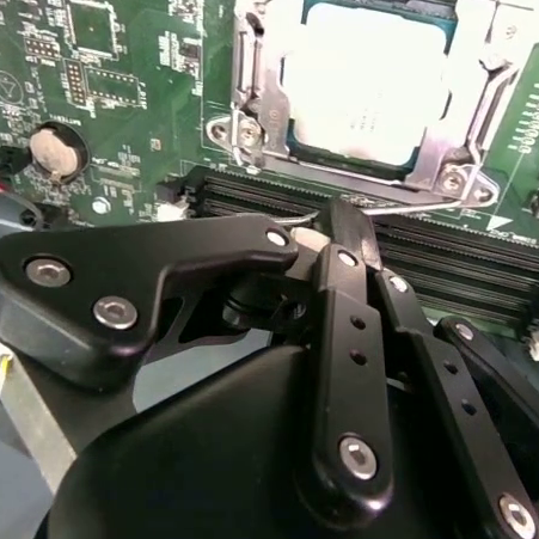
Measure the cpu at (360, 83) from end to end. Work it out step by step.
Actual size ≈ 4.9 cm
Endpoints: (285, 69), (445, 99)
Size in the image = sqrt((445 - 285)^2 + (99 - 69)^2) = 163 px
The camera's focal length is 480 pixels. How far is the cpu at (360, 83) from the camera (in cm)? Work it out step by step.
Distance = focal length * actual size / size in the image = 480 * 4.9 / 163 = 14.4 cm
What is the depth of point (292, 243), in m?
0.12
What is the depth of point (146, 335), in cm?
7.4
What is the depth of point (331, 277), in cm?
11.0
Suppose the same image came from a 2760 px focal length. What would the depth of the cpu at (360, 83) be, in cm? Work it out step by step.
Distance = focal length * actual size / size in the image = 2760 * 4.9 / 163 = 83.0 cm
